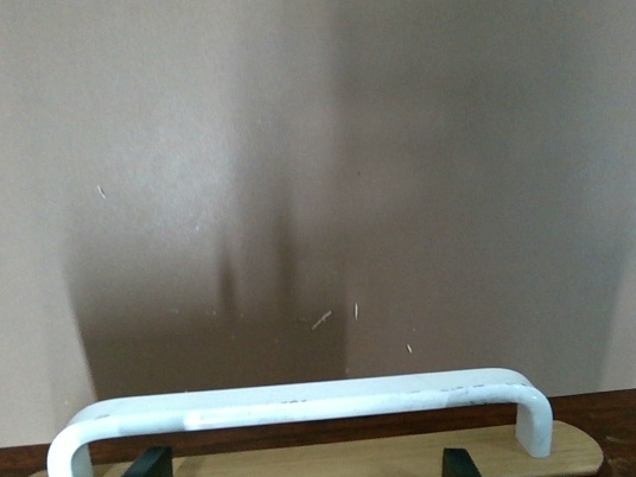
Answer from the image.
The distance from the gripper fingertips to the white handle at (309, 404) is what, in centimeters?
It's 2.8 centimeters.
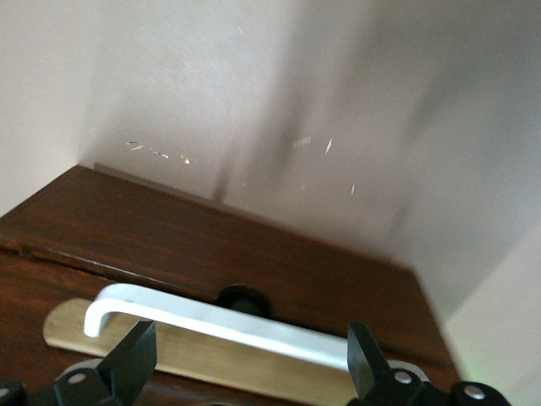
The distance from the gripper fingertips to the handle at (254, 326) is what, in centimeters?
It's 0.7 centimeters.
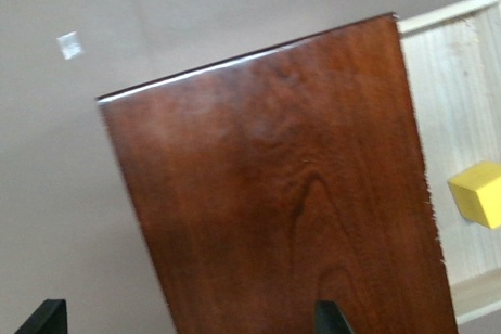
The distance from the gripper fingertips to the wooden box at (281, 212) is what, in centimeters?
It's 21.2 centimeters.
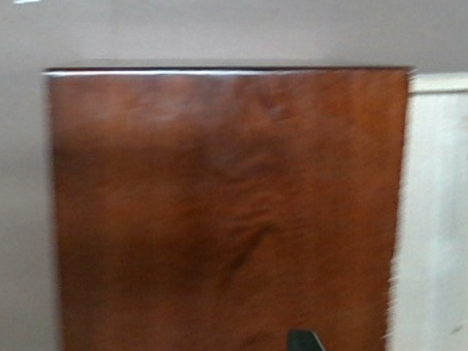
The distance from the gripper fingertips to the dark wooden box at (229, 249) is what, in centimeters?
It's 22.4 centimeters.
